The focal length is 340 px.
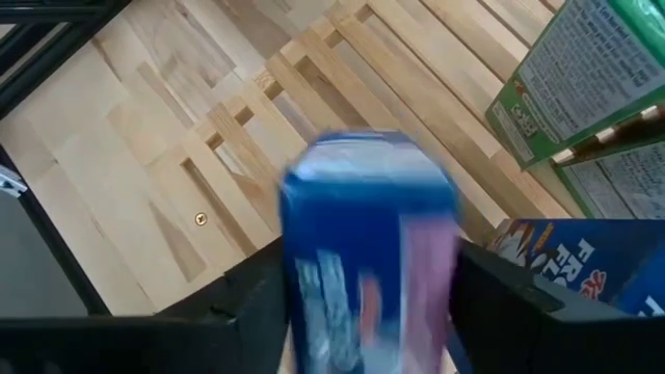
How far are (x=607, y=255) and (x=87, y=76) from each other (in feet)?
1.895

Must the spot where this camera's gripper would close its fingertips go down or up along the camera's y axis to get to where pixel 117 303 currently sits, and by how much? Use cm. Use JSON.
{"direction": "down", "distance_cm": 12.6}

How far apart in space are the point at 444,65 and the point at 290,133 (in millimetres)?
110

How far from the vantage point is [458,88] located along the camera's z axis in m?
0.215

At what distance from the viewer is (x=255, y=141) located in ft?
0.752

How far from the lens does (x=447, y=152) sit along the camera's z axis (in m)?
0.212

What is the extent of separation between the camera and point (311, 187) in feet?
0.259

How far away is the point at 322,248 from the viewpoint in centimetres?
7.9

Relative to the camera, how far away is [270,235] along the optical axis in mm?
220

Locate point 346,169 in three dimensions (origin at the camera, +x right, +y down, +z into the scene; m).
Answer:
(0.002, -0.004, 0.082)

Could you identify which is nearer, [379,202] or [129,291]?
[379,202]

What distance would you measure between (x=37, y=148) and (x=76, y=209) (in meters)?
0.108

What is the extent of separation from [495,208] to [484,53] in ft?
0.326

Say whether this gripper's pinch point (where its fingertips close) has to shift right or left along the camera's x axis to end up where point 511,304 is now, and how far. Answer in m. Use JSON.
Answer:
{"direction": "right", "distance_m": 0.024}

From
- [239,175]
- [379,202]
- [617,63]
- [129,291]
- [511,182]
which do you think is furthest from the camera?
[129,291]

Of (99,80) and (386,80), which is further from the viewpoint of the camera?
(99,80)

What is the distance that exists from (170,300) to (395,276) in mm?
405

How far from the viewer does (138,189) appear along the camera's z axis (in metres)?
0.424

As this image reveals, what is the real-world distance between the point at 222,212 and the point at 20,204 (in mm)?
415

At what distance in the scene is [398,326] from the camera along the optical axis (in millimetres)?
82

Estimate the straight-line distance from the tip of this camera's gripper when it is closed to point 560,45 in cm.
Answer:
9.6

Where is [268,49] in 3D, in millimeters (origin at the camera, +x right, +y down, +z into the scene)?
(-88, -172, 419)

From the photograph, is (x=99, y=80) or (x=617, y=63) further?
(x=99, y=80)

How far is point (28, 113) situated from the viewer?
0.463 meters

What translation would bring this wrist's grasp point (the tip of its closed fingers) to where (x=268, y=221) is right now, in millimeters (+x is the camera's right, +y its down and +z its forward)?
(-57, 4, 113)

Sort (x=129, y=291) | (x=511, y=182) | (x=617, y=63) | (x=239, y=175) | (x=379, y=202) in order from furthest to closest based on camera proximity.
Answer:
1. (x=129, y=291)
2. (x=239, y=175)
3. (x=511, y=182)
4. (x=617, y=63)
5. (x=379, y=202)

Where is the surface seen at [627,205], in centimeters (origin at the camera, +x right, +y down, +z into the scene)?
(13.7, 0.9, 15.8)
